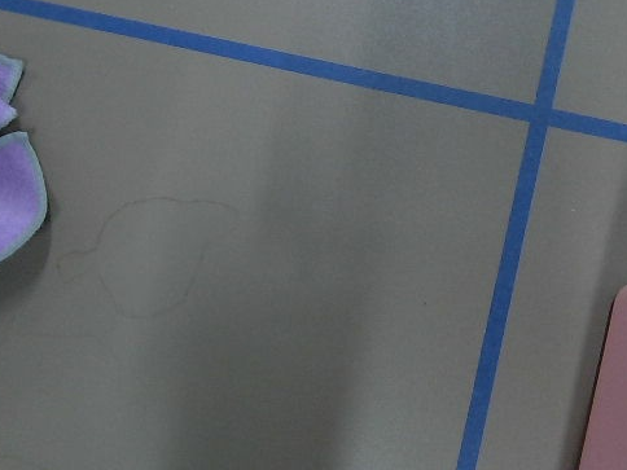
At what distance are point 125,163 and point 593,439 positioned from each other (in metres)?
0.294

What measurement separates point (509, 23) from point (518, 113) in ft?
0.171

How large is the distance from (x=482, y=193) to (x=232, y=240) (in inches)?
5.64

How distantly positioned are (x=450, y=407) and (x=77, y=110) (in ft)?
0.892

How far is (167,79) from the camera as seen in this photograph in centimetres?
35.0

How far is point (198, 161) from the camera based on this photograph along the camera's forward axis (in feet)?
1.137

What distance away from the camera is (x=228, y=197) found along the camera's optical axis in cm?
34.4

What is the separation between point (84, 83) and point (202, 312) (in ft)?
0.499

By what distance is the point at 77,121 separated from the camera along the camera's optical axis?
1.161ft

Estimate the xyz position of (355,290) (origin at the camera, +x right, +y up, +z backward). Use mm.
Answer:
(24, -31, -335)

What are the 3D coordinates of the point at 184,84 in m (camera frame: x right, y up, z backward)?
(-0.075, 0.088, -0.349)

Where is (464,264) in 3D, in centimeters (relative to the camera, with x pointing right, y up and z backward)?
(8.4, -1.6, -33.0)

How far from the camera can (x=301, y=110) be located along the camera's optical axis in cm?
34.2

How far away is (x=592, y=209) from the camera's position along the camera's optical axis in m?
0.325

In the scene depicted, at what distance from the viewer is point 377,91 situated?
0.339 meters

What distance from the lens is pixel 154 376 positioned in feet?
1.125

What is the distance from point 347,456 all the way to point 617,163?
0.219m

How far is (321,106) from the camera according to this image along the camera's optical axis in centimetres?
34.1
